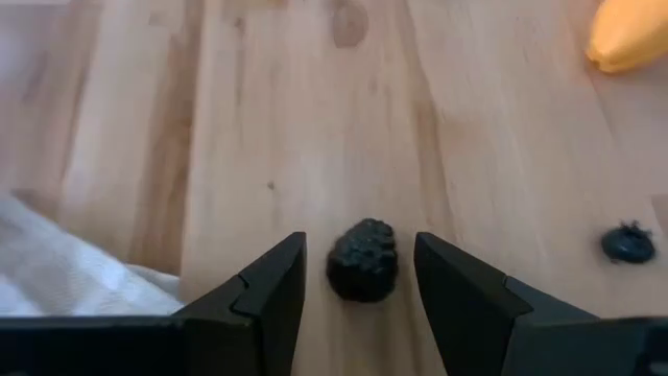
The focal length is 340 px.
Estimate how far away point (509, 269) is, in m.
0.124
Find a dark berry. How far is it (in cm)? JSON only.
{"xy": [363, 260], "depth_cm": 10.6}
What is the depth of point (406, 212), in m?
0.129
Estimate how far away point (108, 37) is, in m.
0.147
